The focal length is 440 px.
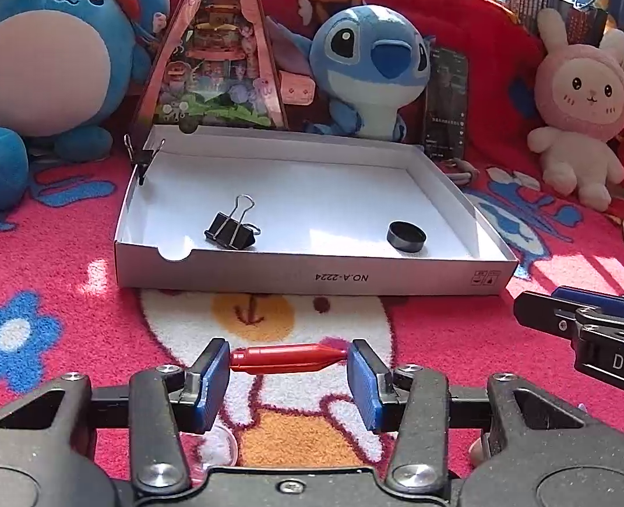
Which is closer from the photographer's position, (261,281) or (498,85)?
(261,281)

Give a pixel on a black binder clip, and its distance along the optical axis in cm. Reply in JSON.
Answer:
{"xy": [231, 231], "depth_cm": 31.4}

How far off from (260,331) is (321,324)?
1.60 inches

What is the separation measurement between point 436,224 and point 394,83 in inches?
6.43

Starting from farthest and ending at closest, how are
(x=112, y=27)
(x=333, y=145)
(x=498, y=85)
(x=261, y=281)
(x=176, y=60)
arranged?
(x=498, y=85)
(x=333, y=145)
(x=176, y=60)
(x=112, y=27)
(x=261, y=281)

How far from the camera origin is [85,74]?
34.0 centimetres

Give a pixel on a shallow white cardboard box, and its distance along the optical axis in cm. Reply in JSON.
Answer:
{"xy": [310, 278], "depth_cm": 28.1}

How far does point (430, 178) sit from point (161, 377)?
1.338 ft

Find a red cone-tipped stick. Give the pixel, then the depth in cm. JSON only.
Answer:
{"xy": [288, 359], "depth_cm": 15.3}

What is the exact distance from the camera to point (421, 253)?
0.365 metres

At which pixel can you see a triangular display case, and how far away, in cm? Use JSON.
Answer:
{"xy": [214, 39], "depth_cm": 40.0}

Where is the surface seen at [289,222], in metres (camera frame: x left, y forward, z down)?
(0.019, 0.362, -0.026)

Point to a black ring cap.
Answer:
(405, 236)

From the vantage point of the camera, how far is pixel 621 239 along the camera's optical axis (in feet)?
1.579

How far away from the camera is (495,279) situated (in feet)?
1.059

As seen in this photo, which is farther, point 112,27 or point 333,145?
point 333,145

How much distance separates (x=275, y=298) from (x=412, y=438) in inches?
8.46

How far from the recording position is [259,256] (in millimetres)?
263

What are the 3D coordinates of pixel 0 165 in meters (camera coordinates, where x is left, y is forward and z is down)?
(0.242, 0.271, -0.068)

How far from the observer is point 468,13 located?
526 mm

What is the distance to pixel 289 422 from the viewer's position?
20.9 cm

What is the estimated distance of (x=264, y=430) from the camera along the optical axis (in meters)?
0.202
